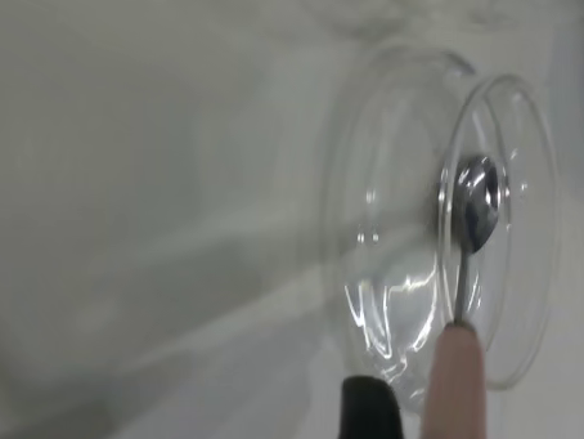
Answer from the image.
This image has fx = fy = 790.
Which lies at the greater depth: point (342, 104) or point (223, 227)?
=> point (342, 104)
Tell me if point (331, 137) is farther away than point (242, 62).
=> yes
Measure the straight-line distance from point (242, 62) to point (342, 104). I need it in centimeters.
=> 3.6 centimeters
